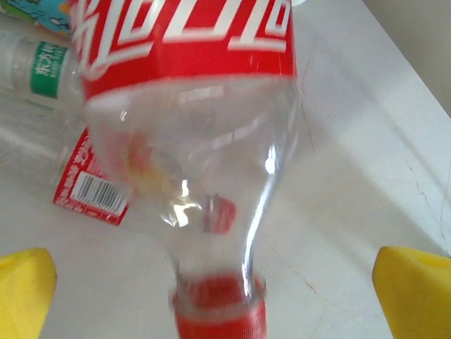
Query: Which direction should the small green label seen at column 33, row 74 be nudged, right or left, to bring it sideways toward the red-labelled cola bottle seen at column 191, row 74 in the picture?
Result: right
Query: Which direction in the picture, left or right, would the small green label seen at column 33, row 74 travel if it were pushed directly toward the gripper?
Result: right
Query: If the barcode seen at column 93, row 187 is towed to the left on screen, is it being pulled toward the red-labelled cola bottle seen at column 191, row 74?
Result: no
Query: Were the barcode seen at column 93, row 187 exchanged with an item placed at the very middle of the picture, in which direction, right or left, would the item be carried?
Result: left
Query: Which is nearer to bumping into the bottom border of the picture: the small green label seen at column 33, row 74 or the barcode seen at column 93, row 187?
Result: the barcode
